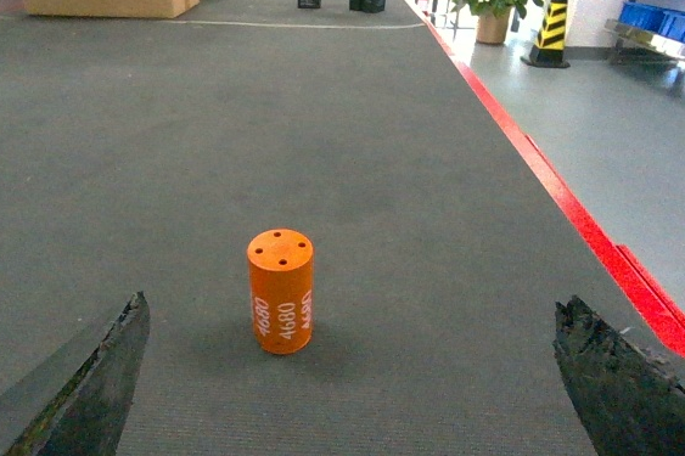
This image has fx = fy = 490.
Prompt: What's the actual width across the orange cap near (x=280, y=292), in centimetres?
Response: 4.2 centimetres

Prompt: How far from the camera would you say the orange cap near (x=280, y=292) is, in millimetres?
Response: 316 millimetres

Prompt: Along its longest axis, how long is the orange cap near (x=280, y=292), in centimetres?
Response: 8.9 centimetres

